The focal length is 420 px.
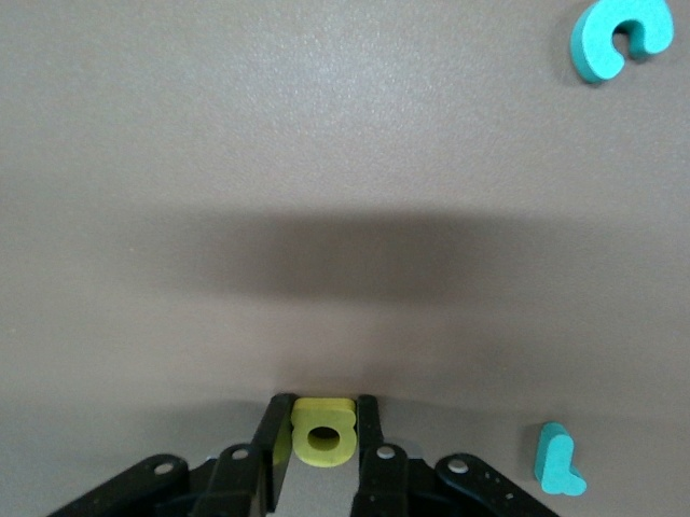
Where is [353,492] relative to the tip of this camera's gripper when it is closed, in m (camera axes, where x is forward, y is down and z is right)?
(0.000, 0.029, 0.012)

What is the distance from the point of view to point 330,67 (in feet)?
0.422

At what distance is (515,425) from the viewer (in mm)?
155

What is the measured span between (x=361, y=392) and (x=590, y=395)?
8.4 centimetres

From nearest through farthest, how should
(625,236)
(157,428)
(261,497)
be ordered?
(261,497), (625,236), (157,428)

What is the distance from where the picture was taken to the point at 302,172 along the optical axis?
13.6cm

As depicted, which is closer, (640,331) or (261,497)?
(261,497)

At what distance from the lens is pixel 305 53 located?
128 mm

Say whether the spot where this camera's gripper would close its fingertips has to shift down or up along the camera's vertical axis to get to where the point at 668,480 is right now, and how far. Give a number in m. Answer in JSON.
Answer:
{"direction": "down", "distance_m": 0.021}

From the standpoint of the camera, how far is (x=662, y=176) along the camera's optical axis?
133 millimetres

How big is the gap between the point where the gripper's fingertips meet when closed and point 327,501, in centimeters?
3.3

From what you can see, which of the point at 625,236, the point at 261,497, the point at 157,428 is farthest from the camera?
the point at 157,428

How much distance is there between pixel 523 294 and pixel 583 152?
50 millimetres

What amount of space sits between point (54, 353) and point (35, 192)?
0.196 ft

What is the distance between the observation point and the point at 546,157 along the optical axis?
5.23 inches

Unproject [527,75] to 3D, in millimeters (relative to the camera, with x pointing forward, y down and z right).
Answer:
(127, -58, 55)

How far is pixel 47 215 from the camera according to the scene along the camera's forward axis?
0.142 meters

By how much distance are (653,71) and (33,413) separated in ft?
0.808

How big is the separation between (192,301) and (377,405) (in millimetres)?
78

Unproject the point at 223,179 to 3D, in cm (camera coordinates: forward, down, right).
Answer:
(13.8, -2.8, -4.1)

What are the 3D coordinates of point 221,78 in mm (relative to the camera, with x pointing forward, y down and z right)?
(130, -58, -40)

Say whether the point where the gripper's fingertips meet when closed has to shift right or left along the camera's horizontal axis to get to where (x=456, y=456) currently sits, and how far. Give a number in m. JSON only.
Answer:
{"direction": "right", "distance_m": 0.040}

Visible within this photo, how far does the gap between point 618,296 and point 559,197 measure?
4.2 cm

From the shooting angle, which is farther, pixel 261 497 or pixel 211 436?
pixel 211 436

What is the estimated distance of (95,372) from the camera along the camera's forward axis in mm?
155

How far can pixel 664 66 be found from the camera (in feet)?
0.412

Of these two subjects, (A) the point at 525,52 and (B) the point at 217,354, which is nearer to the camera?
(A) the point at 525,52
